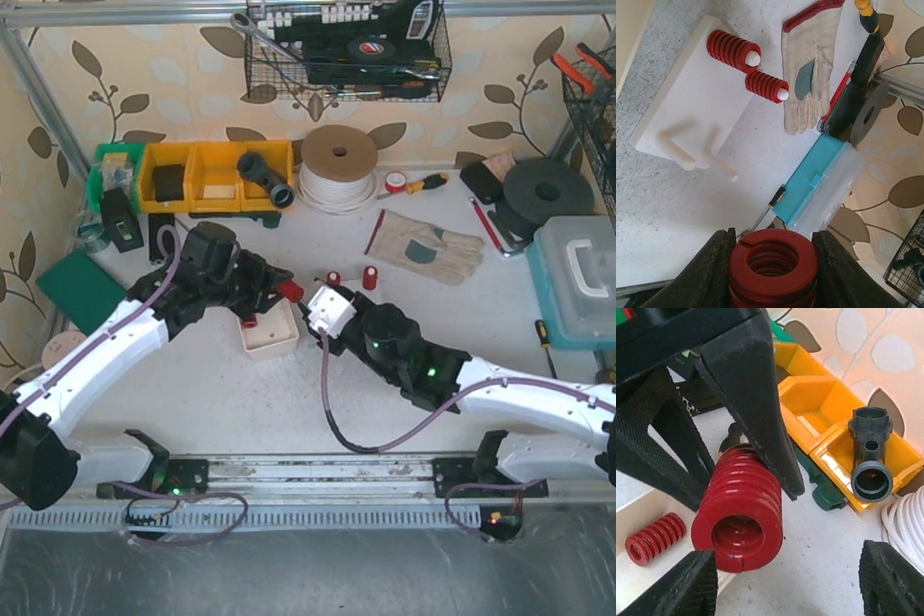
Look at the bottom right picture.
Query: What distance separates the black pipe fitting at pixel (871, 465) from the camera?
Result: It's 0.463 m away.
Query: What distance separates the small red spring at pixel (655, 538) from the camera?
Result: It's 0.324 m away.
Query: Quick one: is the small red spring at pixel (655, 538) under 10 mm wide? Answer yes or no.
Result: No.
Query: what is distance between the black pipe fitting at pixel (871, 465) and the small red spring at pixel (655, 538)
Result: It's about 0.285 m.
